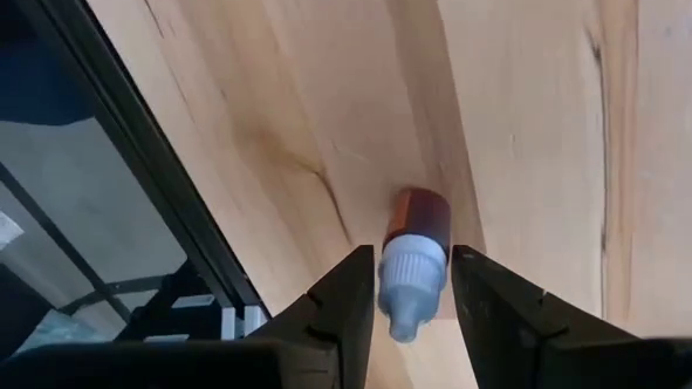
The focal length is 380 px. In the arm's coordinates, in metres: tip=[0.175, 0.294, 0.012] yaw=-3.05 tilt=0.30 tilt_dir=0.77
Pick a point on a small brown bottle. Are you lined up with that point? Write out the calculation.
Small brown bottle: pixel (416, 246)
Going straight down, the gripper lands at: (415, 257)
Gap right in the picture ≈ 0.001 m
Gap up in the picture ≈ 0.010 m
Picture right, in the arm's axes = (cos(yaw), sin(yaw)) = (cos(-3.05), sin(-3.05)) = (-0.996, -0.091)
Picture up, in the arm's axes = (-sin(yaw), cos(yaw)) = (0.091, -0.996)
Move = gap right × picture right + gap up × picture up = 0.001 × (-0.996, -0.091) + 0.010 × (0.091, -0.996) = (0.000, -0.010) m
Target = tip + move = (0.175, 0.294) + (0.000, -0.010) = (0.175, 0.284) m
Length of the move = √(0.000² + (-0.010)²) = 0.010 m
Lined up (within 0.02 m)? 0.010 < 0.02, so yes
